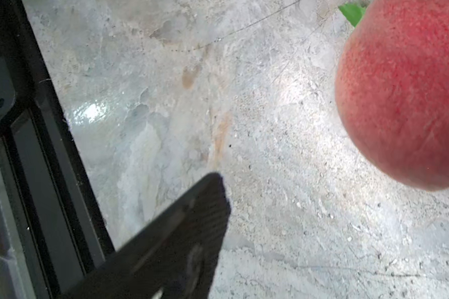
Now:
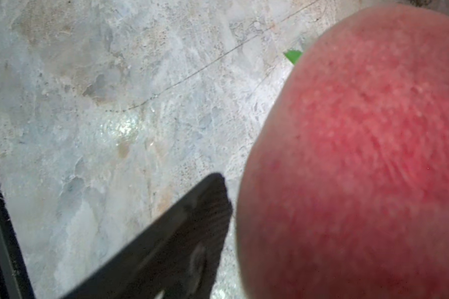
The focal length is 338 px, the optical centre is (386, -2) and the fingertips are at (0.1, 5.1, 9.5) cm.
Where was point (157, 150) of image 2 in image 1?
[219, 82]
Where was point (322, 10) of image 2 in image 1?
out of view
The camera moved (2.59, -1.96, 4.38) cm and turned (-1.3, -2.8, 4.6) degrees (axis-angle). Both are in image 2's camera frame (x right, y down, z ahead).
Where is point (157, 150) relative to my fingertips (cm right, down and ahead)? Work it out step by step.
In image 1: (219, 82)
Lens distortion: small
Without the rotation = (219, 82) rotated by (1.3, 2.8, -4.6) degrees = (247, 84)
Parallax in x = 247 - 157 = 90 px
Pixels from centre = 247 - 386 = -139 px
Depth = (focal length * move right - pixels from centre * move ahead) / parallax = (338 * 2.59 - (-139) * 4.38) / 90 = (875.42 - (-608.82)) / 90 = 1484.24 / 90 = 16.5 cm
Right of the camera: about -11.3 cm
Down from the camera: about 6.9 cm
Offset = (right, down, depth) - fingertips = (-11.3, 6.9, 16.5) - (0.1, 5.1, 9.5) = (-11.4, 1.8, 7.0) cm
Between the fingers? no
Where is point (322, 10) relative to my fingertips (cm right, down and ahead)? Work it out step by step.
In image 1: out of view, so can't triangulate
Depth by eye: about 14.5 cm
Right of the camera = (x - centre x) * depth / focal length = (322 - 386) * 14.5 / 338 = -2.7 cm
Down from the camera = (y - centre y) * depth / focal length = (10 - (-2)) * 14.5 / 338 = 0.5 cm
Offset = (right, down, depth) - fingertips = (-2.7, 0.5, 14.5) - (0.1, 5.1, 9.5) = (-2.8, -4.6, 5.0) cm
Between the fingers? no
